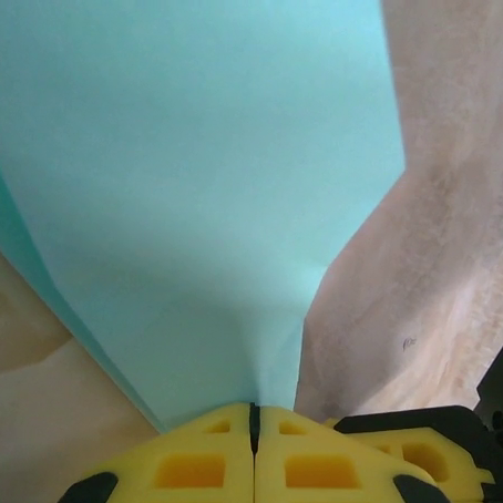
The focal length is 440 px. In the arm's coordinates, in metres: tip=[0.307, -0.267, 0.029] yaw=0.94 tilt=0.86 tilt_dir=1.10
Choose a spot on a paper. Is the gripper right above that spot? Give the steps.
Paper: pixel (174, 177)
Going straight down, the gripper lands at: (208, 400)
Error right in the picture ≈ -0.008 m
Error up in the picture ≈ 0.052 m
Picture right, in the arm's axes = (cos(yaw), sin(yaw)) = (cos(0.94), sin(0.94)) = (0.590, 0.808)
Picture up, in the arm's axes = (-sin(yaw), cos(yaw)) = (-0.808, 0.590)
Move = error right × picture right + error up × picture up = -0.008 × (0.590, 0.808) + 0.052 × (-0.808, 0.590) = (-0.047, 0.024) m
Target = tip + move = (0.307, -0.267) + (-0.047, 0.024) = (0.260, -0.243) m
Length of the move = √((-0.047)² + 0.024²) = 0.053 m
Lined up (within 0.02 m)? 0.053 ≥ 0.02, so no
